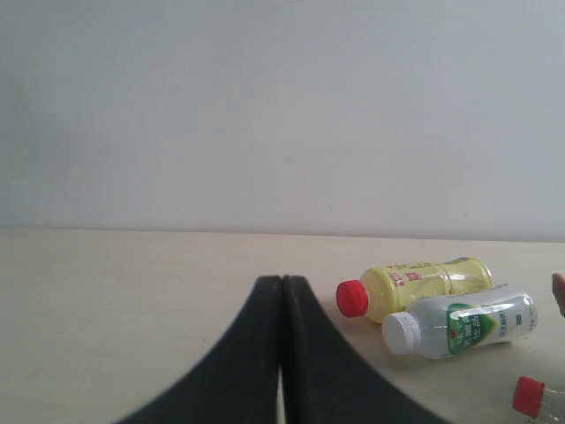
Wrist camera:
Prompt: The red cap less wide than 6 centimetres?
Response: Yes.

Prompt: Distance of the green label from the lens? (in cm)
Response: The green label is at a depth of 44.4 centimetres.

